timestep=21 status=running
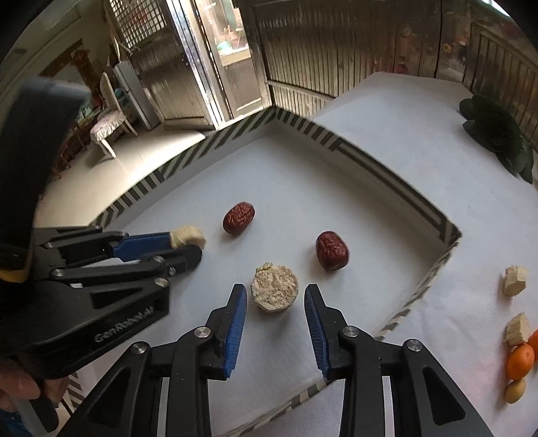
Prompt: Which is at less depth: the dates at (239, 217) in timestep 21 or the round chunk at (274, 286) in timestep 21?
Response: The round chunk.

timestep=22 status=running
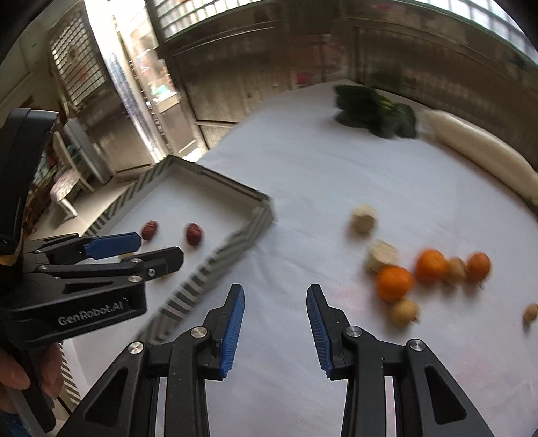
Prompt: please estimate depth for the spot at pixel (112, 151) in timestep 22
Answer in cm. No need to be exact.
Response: About 173 centimetres.

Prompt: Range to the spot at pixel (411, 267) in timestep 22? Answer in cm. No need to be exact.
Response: About 17 centimetres.

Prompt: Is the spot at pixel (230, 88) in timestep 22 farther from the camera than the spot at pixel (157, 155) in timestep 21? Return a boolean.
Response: False

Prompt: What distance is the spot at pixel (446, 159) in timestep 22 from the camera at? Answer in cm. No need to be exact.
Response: About 26 centimetres.

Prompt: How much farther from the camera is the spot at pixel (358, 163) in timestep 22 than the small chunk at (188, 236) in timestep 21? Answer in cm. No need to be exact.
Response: 12 centimetres.

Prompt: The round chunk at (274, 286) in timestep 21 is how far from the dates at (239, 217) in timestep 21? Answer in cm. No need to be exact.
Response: About 7 centimetres.

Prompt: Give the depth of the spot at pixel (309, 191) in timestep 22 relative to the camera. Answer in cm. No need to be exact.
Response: About 25 centimetres.

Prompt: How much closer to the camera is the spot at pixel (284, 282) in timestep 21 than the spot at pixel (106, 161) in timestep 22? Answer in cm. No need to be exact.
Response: 175 centimetres.

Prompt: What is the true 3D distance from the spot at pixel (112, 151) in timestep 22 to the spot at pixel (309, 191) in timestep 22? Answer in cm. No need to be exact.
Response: About 234 centimetres.

